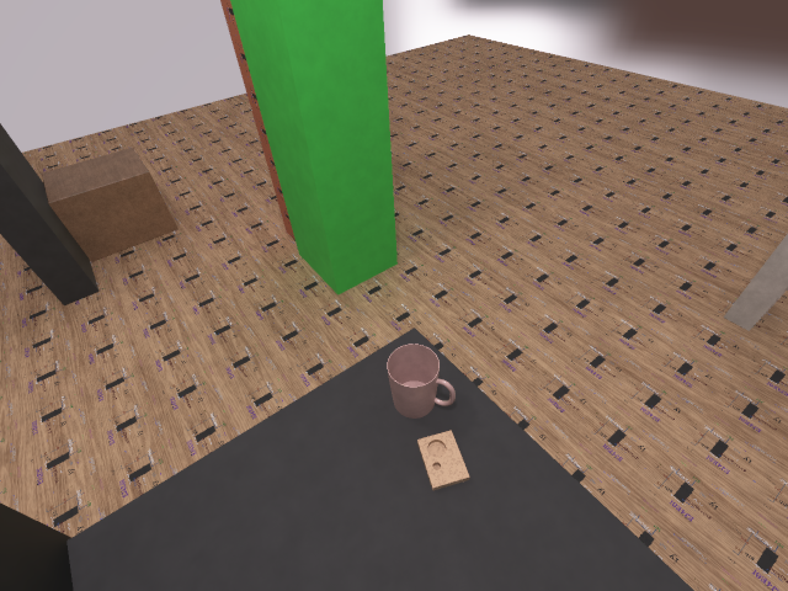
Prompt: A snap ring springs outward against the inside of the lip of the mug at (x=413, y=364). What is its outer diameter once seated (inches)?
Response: 4

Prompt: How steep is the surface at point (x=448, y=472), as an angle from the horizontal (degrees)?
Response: 0

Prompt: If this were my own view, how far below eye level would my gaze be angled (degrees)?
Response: 45

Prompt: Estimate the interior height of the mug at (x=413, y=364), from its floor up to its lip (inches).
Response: 5

